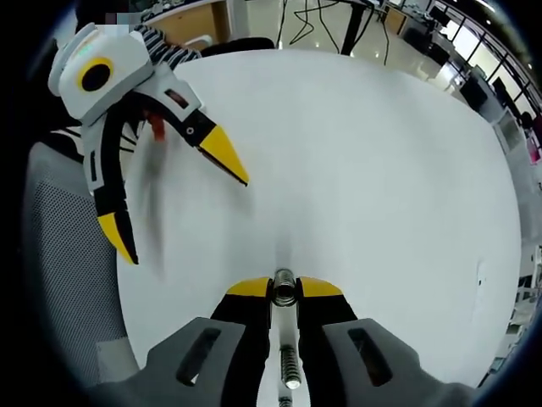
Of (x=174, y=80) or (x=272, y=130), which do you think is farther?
(x=272, y=130)

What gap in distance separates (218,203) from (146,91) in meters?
0.128

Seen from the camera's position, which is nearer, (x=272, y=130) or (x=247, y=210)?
(x=247, y=210)

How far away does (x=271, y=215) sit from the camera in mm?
172

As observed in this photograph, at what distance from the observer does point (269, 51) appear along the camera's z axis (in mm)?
263

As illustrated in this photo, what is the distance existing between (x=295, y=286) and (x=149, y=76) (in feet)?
0.642

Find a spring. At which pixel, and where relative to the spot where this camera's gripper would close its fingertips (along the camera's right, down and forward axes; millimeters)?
[285,289], offset (1, -6, -22)

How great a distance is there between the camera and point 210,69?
24.6 centimetres

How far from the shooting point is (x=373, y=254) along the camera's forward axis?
16.0 cm

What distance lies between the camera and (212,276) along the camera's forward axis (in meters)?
0.153

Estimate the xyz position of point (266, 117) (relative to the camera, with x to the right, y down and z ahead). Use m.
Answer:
(-0.015, -0.103, 0.207)

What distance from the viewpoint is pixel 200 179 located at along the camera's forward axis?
0.182 m

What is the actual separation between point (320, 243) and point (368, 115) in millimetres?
193

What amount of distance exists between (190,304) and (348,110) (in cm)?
30.5

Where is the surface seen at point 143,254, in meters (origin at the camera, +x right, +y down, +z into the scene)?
(-0.153, 0.062, 0.155)

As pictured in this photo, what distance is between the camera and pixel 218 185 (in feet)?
0.591

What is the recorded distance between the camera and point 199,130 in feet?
0.375

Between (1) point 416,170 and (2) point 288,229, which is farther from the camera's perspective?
(1) point 416,170
